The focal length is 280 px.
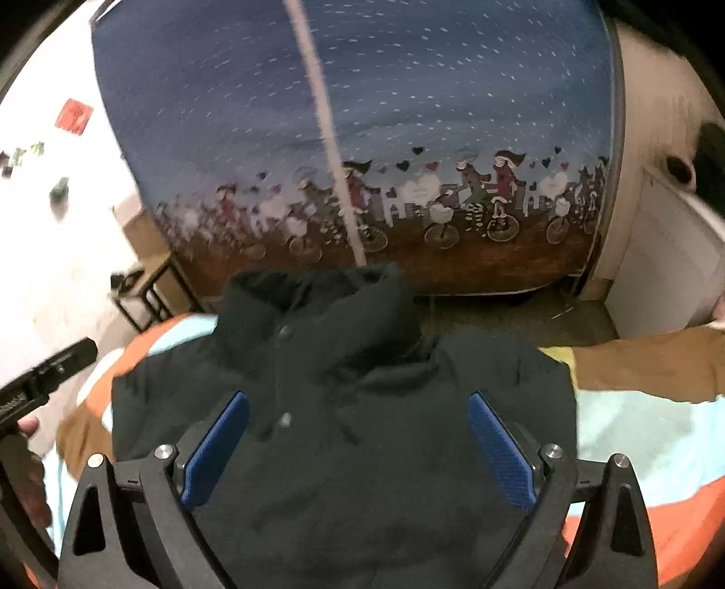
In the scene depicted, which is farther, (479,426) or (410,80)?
(410,80)

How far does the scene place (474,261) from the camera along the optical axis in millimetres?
711

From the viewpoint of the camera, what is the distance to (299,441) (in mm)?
240

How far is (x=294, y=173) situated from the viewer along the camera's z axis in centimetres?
59.2

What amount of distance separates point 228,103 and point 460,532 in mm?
833

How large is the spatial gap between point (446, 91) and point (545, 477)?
0.624 m

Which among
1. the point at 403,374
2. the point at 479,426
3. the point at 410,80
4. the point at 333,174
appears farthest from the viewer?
the point at 333,174

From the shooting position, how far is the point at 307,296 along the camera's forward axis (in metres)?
0.340

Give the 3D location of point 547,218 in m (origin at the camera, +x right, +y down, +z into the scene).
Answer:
(0.506, -0.247, 0.582)

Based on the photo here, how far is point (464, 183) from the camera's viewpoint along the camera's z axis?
555 millimetres

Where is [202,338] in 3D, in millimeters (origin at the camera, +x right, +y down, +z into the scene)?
(-193, 34, 309)

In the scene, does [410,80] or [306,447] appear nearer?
[306,447]

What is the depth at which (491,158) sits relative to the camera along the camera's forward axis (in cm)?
49.8

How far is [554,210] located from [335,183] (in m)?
0.575

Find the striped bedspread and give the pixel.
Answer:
(635, 426)

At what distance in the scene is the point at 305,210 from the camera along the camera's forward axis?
663 millimetres

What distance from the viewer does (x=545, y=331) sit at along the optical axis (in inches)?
31.36

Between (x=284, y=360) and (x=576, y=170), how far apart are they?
77.8 centimetres
